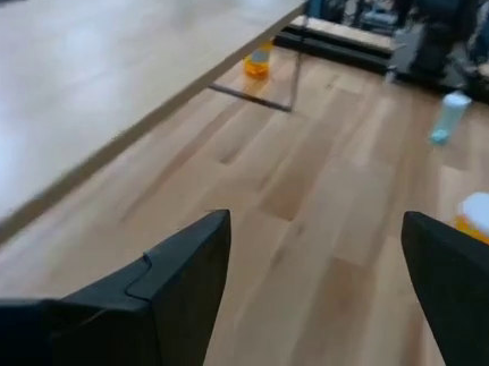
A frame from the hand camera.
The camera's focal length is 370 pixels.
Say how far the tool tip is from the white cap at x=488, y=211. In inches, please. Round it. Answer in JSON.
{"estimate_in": 10}
